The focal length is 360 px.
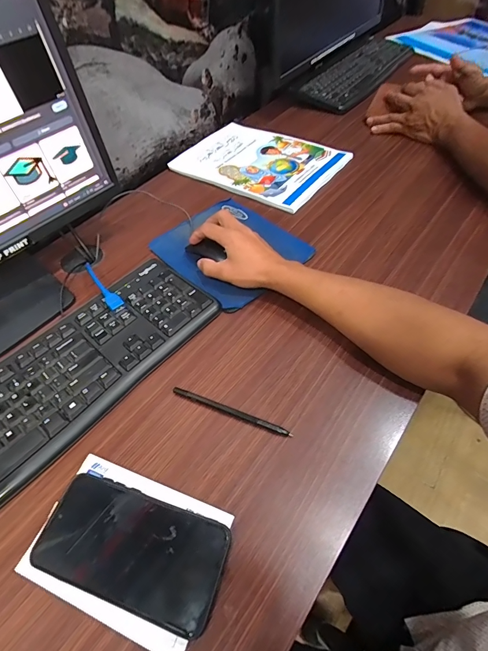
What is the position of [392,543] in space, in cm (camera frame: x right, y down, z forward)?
(20.5, 30.2, 49.2)

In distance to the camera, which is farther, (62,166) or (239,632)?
(62,166)

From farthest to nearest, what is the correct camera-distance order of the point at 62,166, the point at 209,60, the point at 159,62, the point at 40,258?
the point at 209,60, the point at 159,62, the point at 40,258, the point at 62,166

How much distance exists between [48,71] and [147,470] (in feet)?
1.517

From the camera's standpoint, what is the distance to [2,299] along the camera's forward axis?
51.3 cm

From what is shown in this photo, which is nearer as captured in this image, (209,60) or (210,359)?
(210,359)

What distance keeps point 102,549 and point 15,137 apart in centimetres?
45.0

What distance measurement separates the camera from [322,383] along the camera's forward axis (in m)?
0.399

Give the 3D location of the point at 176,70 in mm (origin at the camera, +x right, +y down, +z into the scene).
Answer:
(-128, -480, 670)

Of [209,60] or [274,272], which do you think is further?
[209,60]

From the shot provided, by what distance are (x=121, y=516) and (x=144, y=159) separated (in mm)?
648

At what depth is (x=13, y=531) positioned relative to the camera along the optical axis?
0.325m

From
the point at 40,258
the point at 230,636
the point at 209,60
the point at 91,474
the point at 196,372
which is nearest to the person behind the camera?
the point at 230,636

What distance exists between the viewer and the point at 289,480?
34.2cm

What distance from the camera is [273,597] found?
290 mm

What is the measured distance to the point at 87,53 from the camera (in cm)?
55.0

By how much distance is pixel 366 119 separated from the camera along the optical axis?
30.02 inches

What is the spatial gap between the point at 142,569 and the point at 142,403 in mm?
157

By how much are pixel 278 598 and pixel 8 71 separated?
0.579 metres

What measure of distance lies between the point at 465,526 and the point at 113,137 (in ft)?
4.155

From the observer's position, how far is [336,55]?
90.5cm

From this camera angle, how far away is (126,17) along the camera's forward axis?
0.569 m

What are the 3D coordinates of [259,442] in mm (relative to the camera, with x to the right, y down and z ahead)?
(16, 120, 364)
